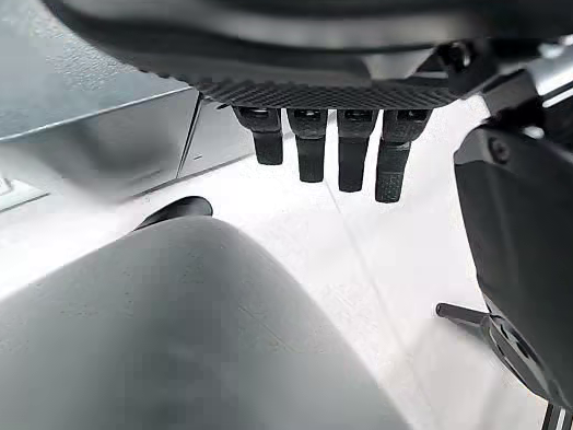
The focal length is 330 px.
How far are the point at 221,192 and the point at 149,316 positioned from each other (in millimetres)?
482

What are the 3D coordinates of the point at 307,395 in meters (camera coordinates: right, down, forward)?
(0.009, 0.069, 0.129)

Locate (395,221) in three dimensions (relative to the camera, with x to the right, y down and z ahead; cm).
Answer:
(22.5, 1.3, 66.5)

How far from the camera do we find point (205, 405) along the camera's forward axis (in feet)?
0.318

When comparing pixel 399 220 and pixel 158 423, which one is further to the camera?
pixel 399 220

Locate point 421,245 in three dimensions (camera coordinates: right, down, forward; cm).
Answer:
(28.3, 6.4, 67.0)

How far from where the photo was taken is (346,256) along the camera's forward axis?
24.64 inches

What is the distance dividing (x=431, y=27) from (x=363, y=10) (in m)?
0.010

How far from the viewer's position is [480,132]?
0.192 feet

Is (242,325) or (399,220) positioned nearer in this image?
(242,325)

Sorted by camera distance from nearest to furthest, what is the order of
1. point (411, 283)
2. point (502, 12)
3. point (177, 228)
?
point (502, 12), point (177, 228), point (411, 283)

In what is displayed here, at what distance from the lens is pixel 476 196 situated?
0.212 ft

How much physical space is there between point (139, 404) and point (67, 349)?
28 millimetres

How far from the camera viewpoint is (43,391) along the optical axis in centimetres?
9.5

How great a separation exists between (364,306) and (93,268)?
0.559 meters

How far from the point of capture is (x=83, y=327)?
0.106 metres

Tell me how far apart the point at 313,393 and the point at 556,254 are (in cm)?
11.5

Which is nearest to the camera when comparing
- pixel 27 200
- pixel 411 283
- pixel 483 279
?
pixel 483 279

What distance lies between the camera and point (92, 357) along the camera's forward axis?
0.328ft

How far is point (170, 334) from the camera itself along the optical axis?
113 mm

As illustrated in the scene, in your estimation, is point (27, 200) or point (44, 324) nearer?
point (44, 324)

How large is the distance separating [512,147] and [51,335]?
0.126m

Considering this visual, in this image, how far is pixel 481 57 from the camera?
0.050m
